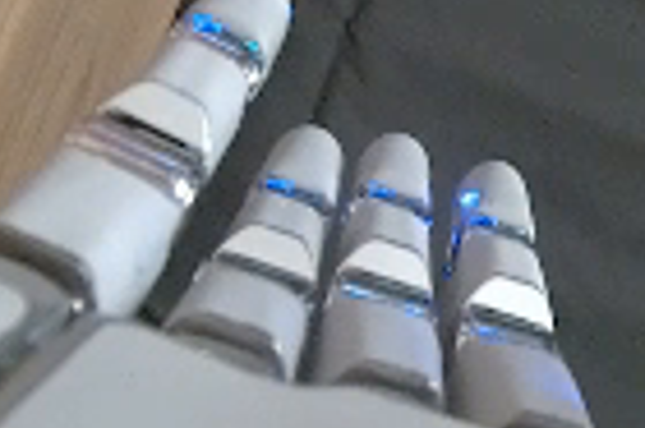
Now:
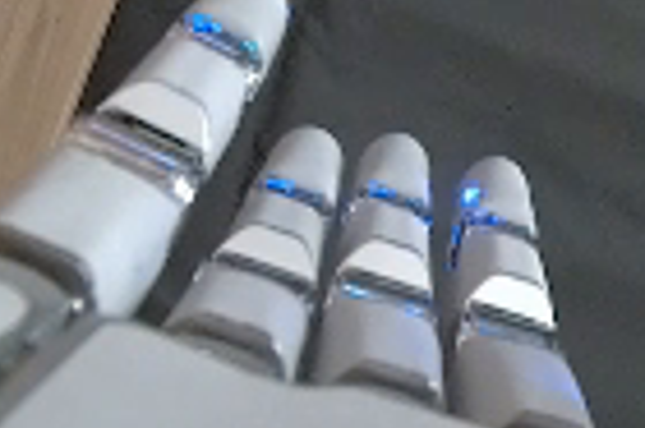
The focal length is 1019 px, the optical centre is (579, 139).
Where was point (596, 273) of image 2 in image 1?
[619, 317]
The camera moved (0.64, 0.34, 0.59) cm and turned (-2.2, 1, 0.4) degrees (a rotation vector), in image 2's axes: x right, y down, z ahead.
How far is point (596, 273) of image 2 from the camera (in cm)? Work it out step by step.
In image 1: (619, 317)
Lens distortion: small, but non-square pixels can throw off triangulation
Depth by eye ≈ 66.1 cm
